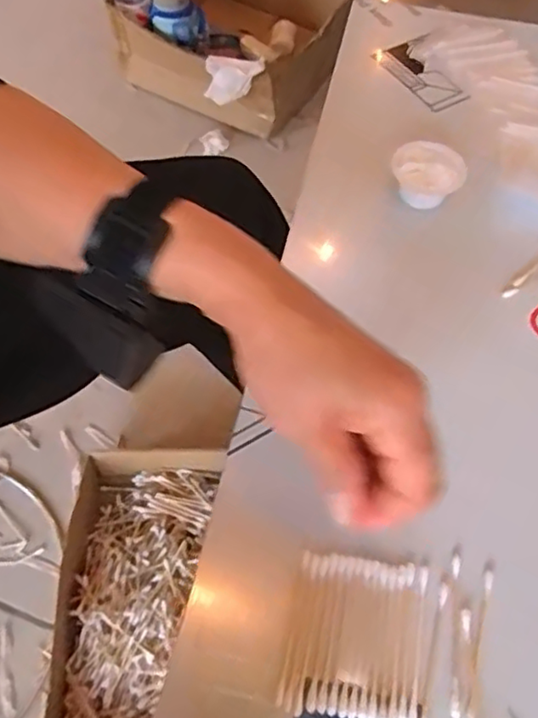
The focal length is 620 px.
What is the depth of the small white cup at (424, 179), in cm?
47.9
